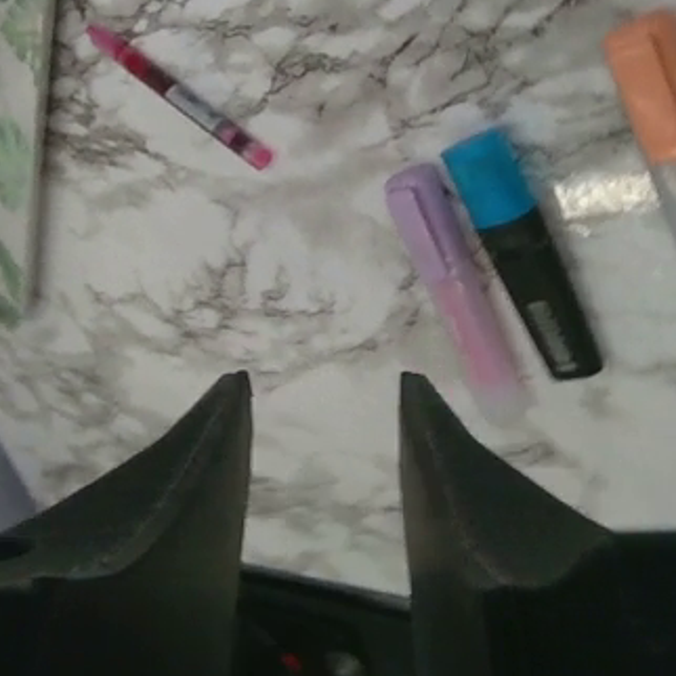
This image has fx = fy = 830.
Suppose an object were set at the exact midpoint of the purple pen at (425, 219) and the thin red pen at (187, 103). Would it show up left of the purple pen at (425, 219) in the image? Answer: yes
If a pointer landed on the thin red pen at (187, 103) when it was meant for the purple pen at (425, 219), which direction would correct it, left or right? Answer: right
